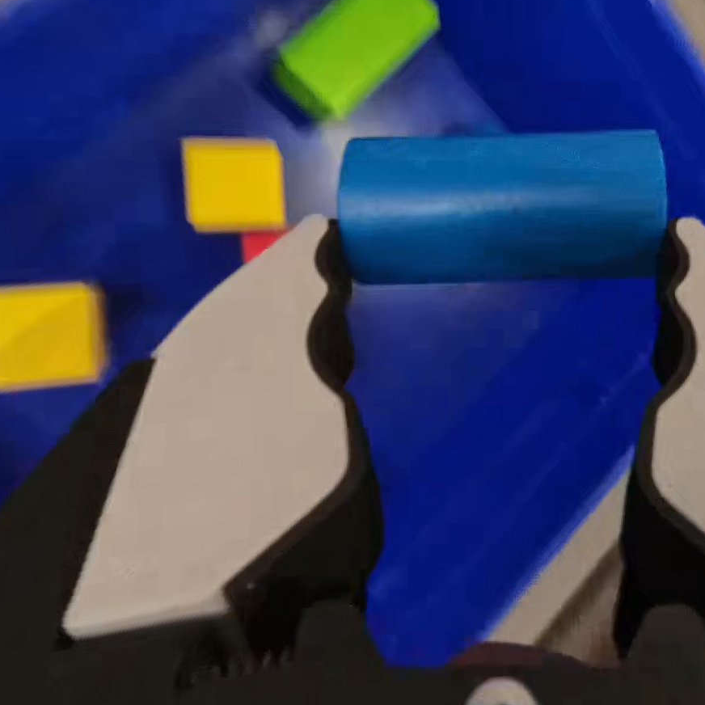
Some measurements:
The blue cylinder @ (502, 206) is less than 200 millimeters from camera, true? Return JSON.
Answer: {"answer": true}
How far off is pixel (585, 650) from whoever took this picture, in millimetres? Return JSON.
Answer: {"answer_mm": 1172}
When you look at this picture and think about how far things are from the camera, which would you say is nearer, pixel (212, 495) or the green block @ (359, 38)? Return JSON.
Answer: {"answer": "pixel (212, 495)"}
Which is farther from the spot the photo was taken from, pixel (530, 521) or pixel (506, 625)? Return JSON.
Answer: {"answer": "pixel (506, 625)"}
Between the green block @ (359, 38) and the blue cylinder @ (502, 206), how far is it, in millimetres? Return JSON.
Answer: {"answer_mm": 159}
What's the spatial distance between pixel (506, 625) and pixel (585, 650), in millimetres? Return JSON.
Answer: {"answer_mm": 994}
How far into the scene is pixel (431, 74), counting from the camera, in millimetres? Return JSON.
Answer: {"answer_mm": 281}
